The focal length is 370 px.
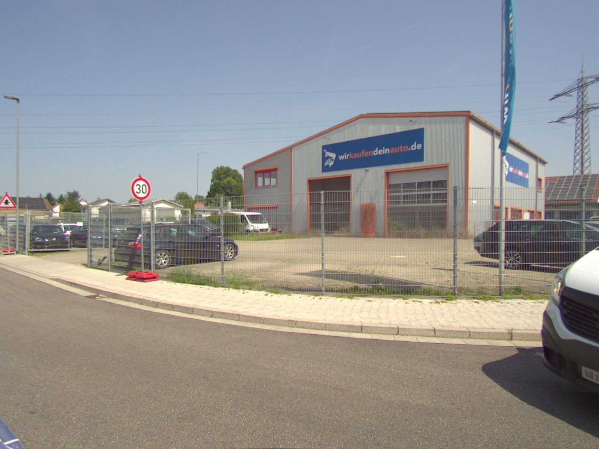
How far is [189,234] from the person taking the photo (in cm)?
910

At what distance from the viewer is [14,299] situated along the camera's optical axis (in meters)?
7.65

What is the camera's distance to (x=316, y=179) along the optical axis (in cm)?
2940

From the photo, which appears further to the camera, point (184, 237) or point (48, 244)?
point (48, 244)

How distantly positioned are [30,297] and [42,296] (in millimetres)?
239

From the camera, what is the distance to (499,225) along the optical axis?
7.20m

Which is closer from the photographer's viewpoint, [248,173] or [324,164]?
[324,164]

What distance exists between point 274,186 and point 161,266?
21604mm

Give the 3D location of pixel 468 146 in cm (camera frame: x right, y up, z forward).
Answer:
(969, 439, 2215)

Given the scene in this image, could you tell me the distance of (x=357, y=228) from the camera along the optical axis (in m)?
7.40

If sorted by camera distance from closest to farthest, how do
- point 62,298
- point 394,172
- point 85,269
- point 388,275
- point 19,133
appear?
point 62,298 < point 388,275 < point 85,269 < point 19,133 < point 394,172

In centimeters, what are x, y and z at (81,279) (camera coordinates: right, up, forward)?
(-602, -147, 996)

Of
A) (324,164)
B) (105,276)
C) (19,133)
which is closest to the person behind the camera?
(105,276)

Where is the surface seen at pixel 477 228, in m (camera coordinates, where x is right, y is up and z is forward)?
(3.31, -0.06, 7.18)

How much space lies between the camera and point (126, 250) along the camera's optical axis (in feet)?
35.5

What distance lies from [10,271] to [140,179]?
7.23 meters

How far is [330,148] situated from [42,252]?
788 inches

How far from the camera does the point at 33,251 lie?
699 inches

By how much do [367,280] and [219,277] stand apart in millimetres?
3571

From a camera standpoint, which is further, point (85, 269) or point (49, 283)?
point (85, 269)

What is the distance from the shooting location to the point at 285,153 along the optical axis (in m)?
31.6

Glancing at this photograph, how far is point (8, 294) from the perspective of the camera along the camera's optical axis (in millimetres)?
8190

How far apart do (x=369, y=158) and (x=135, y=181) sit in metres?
19.6
